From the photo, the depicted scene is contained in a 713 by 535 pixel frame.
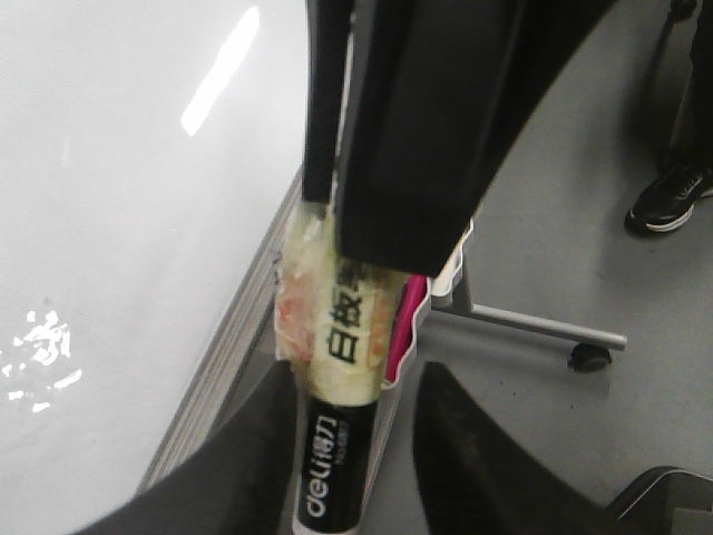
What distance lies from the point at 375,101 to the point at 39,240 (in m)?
0.181

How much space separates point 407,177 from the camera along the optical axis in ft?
0.309

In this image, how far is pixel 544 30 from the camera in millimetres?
90

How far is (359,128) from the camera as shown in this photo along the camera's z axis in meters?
0.096

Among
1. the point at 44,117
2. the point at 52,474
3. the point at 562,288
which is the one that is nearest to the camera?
the point at 52,474

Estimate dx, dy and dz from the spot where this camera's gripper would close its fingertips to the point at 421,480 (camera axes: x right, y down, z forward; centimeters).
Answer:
(1.3, 1.2, -1.0)

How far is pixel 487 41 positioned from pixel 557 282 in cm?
118.3

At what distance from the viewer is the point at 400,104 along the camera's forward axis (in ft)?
0.298

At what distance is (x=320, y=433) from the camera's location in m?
0.111

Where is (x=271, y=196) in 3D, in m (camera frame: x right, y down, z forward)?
(-0.045, -0.025, 0.285)

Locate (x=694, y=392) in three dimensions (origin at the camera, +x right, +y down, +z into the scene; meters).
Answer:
(0.624, 0.273, 1.026)

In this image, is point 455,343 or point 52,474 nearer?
point 52,474

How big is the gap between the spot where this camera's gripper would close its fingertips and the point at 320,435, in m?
0.010

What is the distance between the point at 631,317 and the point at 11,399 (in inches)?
45.17

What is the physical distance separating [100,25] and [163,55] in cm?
2.8

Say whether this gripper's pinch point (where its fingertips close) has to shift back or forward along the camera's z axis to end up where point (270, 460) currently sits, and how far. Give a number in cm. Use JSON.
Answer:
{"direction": "back", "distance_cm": 3.4}

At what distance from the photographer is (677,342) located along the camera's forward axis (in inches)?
42.49

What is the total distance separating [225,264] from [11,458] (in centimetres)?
11.1

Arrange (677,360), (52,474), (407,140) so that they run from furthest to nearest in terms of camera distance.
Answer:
(677,360) → (52,474) → (407,140)

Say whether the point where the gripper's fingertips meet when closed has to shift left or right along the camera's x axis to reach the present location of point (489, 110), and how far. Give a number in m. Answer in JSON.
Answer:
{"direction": "right", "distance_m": 0.022}

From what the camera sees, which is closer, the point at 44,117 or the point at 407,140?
the point at 407,140

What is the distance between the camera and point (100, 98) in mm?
243

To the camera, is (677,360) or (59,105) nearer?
(59,105)

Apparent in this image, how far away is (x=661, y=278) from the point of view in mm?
1158

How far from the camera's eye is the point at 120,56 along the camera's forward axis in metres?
0.252

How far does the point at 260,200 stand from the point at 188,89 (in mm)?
63

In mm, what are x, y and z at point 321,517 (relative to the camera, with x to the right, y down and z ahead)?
(-7, 56, 114)
